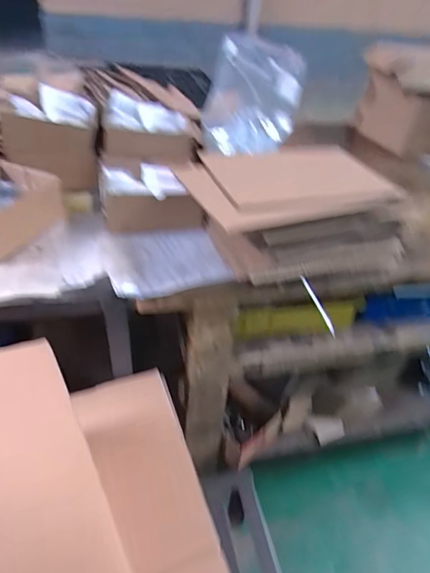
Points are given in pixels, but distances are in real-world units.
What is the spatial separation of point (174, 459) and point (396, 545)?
0.789 metres

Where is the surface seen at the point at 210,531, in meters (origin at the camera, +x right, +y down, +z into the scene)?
(-0.007, 0.359, 0.611)

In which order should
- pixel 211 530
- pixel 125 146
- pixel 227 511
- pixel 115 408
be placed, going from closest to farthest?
pixel 211 530 → pixel 115 408 → pixel 125 146 → pixel 227 511

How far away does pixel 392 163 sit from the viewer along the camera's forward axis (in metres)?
1.383

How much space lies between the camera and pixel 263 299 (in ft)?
2.536

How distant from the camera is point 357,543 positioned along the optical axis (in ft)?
3.603

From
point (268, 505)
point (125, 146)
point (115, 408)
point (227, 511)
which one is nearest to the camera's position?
point (115, 408)

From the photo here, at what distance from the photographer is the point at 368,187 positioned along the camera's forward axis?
730 millimetres

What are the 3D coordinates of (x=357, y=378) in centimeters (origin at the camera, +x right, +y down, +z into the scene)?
(36.3, 23.6, 106.4)

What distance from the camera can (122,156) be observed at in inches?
34.49

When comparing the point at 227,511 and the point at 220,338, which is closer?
the point at 220,338

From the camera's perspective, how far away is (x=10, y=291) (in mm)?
666

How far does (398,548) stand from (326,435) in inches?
13.31

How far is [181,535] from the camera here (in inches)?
23.99

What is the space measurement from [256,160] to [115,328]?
415 millimetres

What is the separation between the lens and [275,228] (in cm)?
65.3

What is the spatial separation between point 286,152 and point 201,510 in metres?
0.677

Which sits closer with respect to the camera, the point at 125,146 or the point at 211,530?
the point at 211,530

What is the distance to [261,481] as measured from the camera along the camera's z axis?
3.837ft

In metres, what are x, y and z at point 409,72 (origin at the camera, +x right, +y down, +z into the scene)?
(0.557, -0.615, 1.195)

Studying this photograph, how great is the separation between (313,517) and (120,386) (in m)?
0.718

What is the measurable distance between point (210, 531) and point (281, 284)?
39.9cm

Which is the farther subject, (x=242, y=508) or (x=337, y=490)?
(x=337, y=490)
